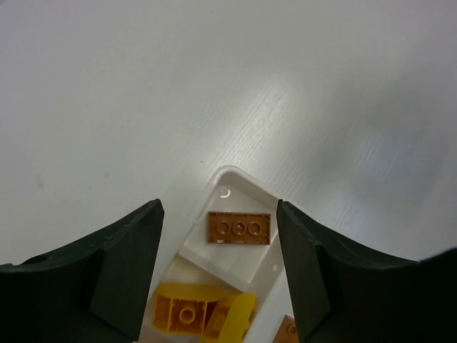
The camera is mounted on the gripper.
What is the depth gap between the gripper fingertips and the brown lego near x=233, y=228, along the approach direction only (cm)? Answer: 5.5
